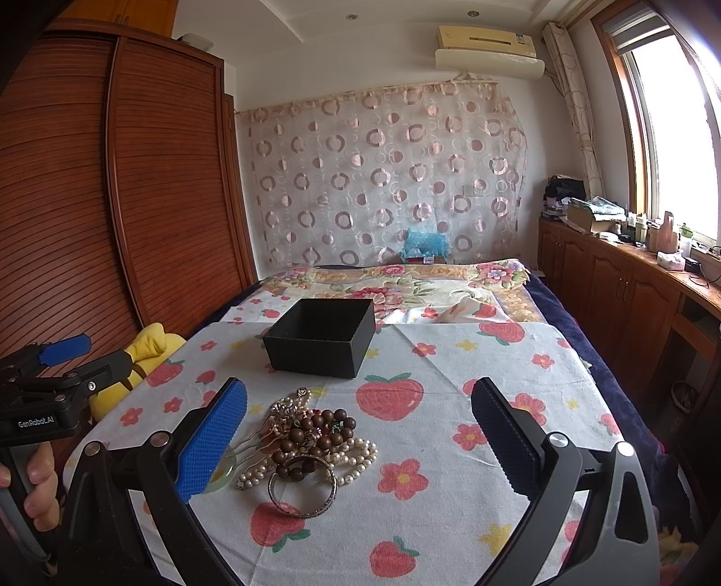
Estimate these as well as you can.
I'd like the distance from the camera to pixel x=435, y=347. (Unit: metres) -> 0.393 m
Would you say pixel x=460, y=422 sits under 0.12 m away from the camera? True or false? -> false
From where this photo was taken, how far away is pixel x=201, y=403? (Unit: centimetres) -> 32.0 cm
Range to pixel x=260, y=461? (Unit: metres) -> 0.236 m
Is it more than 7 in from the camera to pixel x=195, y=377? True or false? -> true
